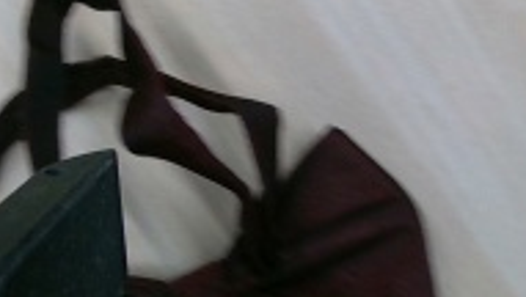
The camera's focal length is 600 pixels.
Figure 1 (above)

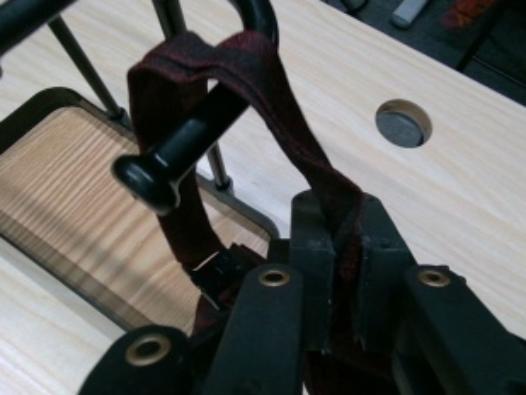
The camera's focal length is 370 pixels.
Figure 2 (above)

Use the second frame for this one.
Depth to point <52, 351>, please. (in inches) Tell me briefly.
I'd estimate 9.1 in.
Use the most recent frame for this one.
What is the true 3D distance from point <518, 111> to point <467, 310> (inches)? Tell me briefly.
roughly 13.1 in
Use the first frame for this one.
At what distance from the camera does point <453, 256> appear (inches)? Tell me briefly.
Point <453, 256> sits about 7.0 in away.
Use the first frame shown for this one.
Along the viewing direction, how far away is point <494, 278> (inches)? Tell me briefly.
7.0 in or so.
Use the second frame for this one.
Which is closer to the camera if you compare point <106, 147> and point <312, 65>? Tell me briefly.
I'd say point <106, 147>.
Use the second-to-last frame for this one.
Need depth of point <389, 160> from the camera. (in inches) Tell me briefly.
That's 7.1 in.
